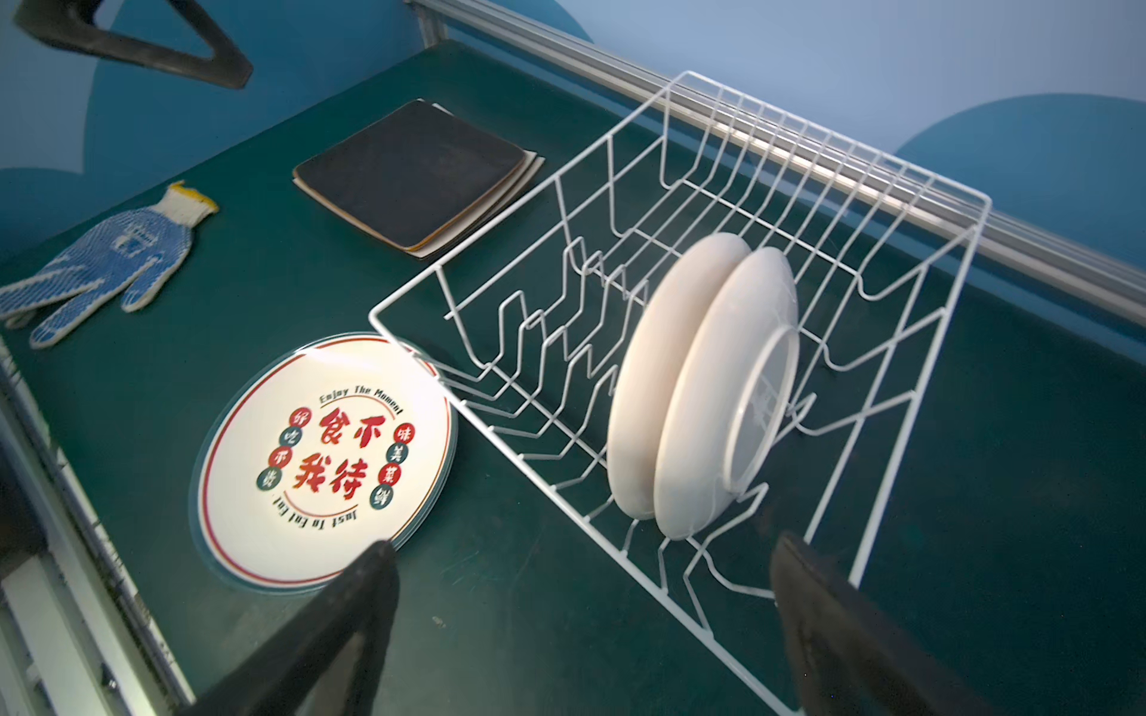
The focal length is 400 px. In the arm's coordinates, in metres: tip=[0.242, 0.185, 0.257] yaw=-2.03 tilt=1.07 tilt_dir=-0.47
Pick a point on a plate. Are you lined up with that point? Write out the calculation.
Plate: pixel (328, 448)
Where the gripper would land if it went straight down: (565, 602)
Gap right in the picture ~ -0.206 m
Gap up in the picture ~ 0.105 m
Picture right, in the arm's axes = (cos(yaw), sin(yaw)) = (cos(-2.03), sin(-2.03)) = (-0.443, -0.896)
Picture up, in the arm's axes = (-sin(yaw), cos(yaw)) = (0.896, -0.443)
Move = gap right * picture right + gap up * picture up = -0.206 * (-0.443, -0.896) + 0.105 * (0.896, -0.443) = (0.185, 0.138) m
Target = tip + move = (0.242, 0.185) + (0.185, 0.138) = (0.427, 0.323) m
Length of the move = sqrt(0.185**2 + 0.138**2) = 0.231 m
Lined up (within 0.02 m)? 0.231 >= 0.02, so no
